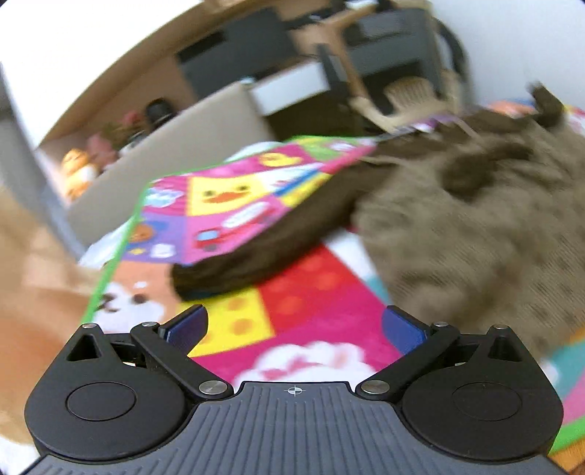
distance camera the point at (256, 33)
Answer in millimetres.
1324 mm.
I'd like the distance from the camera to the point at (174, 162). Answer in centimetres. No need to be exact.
125 cm.
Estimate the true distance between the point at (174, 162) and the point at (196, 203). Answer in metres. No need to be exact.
0.80 m.
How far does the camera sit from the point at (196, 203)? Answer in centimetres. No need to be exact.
60 cm.
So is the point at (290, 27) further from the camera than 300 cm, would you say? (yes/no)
No.
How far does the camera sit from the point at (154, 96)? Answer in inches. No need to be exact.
60 in.
